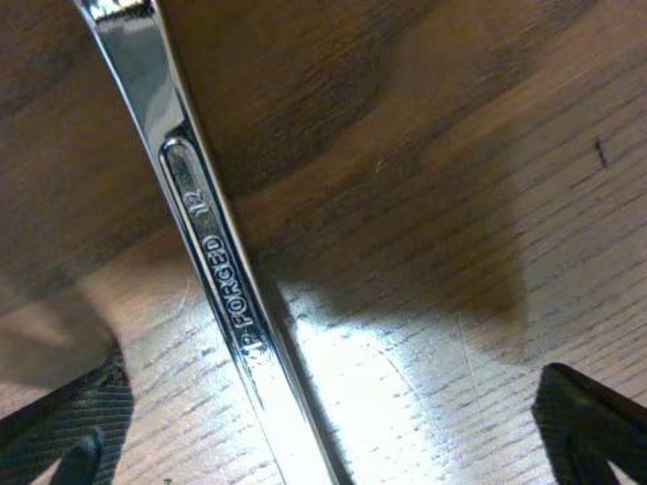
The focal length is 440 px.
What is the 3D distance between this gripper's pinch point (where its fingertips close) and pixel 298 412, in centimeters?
1.0

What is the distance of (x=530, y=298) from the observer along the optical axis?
0.10 meters

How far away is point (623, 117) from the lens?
0.09 m

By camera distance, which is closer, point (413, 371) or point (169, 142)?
point (169, 142)

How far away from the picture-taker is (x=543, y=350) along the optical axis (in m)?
0.10

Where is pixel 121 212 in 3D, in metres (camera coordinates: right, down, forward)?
(-0.040, -0.006, 0.086)

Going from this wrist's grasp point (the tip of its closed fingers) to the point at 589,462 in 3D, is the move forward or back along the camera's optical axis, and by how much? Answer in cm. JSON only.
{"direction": "back", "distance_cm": 1.8}

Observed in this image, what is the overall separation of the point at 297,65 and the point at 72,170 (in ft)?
0.15

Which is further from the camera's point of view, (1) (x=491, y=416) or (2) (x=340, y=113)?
(1) (x=491, y=416)

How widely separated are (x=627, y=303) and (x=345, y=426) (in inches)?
2.85

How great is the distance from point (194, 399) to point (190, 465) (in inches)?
0.80

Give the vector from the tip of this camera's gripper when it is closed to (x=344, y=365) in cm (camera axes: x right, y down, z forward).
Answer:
(0.4, -0.6, 0.6)

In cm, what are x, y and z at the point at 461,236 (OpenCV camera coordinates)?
(2.9, -0.1, 9.2)

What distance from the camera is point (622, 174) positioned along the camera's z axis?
89mm

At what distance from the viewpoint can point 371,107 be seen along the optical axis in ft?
0.27

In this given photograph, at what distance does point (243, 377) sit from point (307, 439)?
23mm

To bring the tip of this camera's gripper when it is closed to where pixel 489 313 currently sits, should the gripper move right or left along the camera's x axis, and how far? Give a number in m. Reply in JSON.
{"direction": "right", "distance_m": 0.037}

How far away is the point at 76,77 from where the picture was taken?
0.254 ft

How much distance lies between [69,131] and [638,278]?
123 mm

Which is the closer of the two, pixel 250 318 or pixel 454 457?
pixel 250 318

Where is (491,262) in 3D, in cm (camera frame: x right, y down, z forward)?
(3.6, 0.4, 9.4)

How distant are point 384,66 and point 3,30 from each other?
66mm

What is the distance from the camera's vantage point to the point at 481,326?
3.92 inches

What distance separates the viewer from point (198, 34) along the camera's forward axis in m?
0.08

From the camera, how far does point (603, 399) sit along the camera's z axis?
76mm
